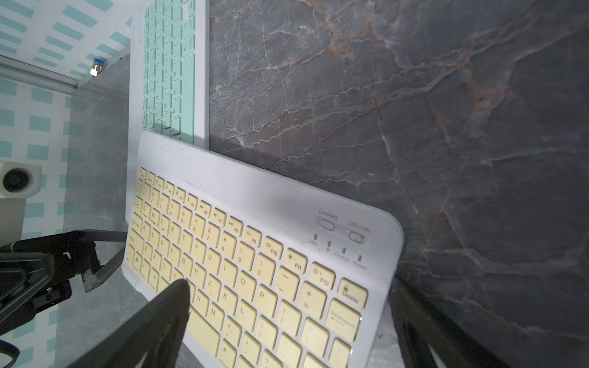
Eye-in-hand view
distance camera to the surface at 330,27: 12.4 cm
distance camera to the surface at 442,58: 9.4 cm
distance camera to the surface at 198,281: 17.3 cm
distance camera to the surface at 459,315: 8.7 cm
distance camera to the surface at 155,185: 20.6 cm
